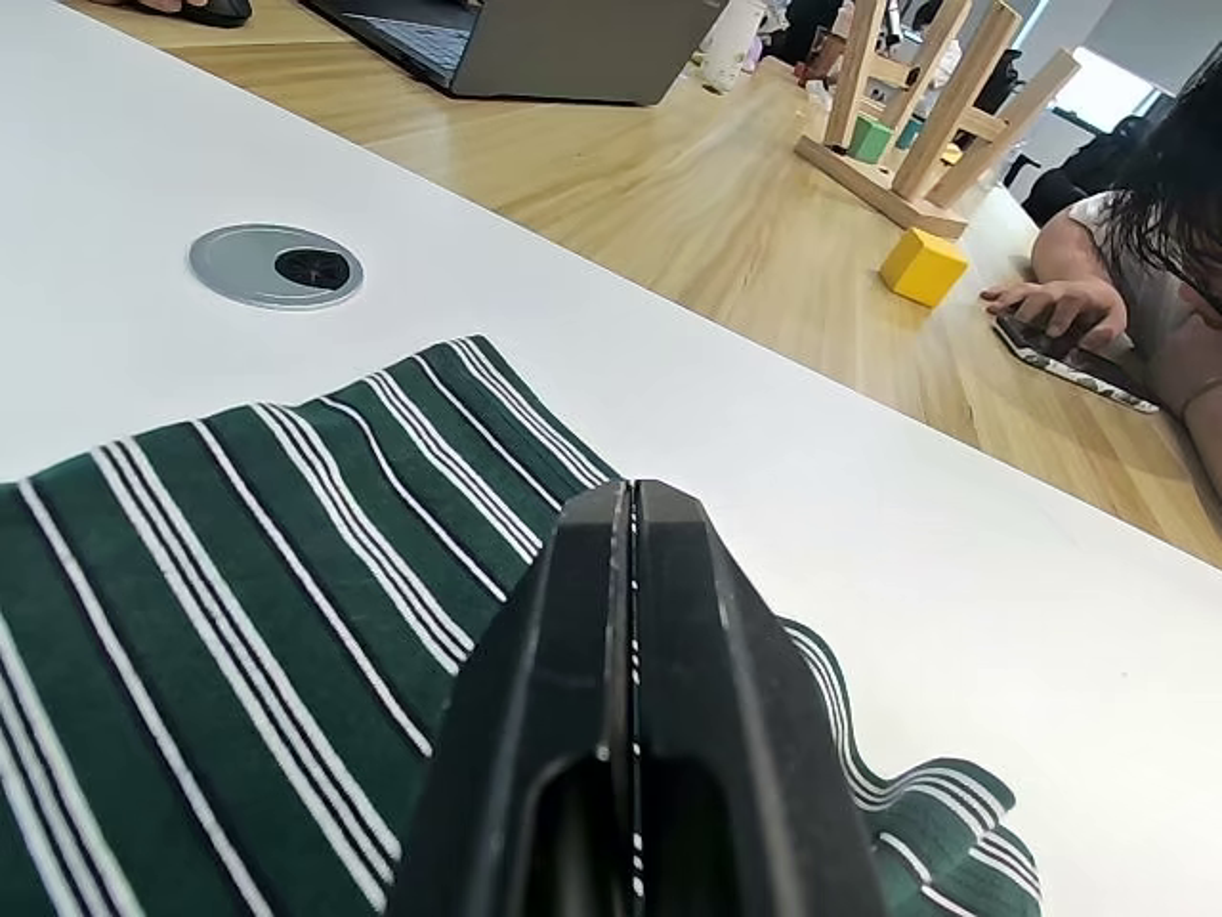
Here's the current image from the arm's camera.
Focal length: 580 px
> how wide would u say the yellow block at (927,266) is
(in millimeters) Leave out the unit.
59
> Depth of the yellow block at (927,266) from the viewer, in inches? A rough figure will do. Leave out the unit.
20
